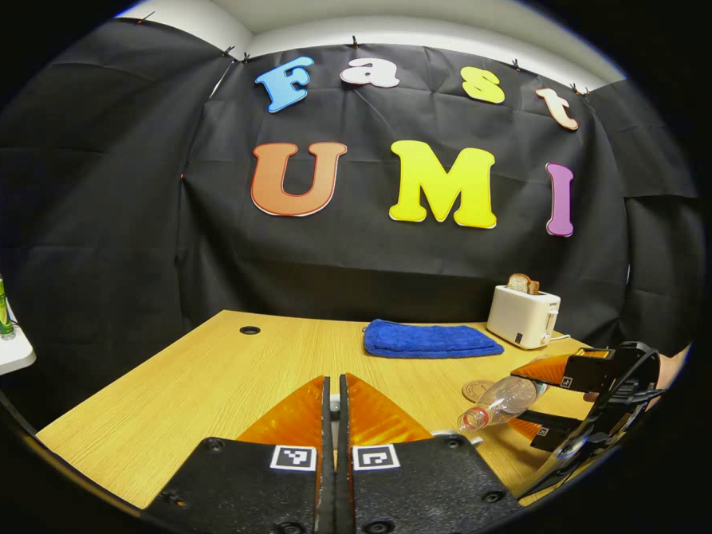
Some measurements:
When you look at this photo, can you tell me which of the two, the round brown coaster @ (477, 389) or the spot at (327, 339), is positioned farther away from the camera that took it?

spot at (327, 339)

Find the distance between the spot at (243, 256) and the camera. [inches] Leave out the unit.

26.4

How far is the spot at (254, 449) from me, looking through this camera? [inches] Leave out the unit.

2.4

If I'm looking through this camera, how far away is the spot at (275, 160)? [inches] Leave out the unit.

26.7

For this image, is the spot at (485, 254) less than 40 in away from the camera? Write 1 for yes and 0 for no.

1

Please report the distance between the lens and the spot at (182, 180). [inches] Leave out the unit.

24.1

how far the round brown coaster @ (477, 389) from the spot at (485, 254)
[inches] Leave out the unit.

17.9

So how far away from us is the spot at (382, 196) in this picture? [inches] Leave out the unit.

26.5

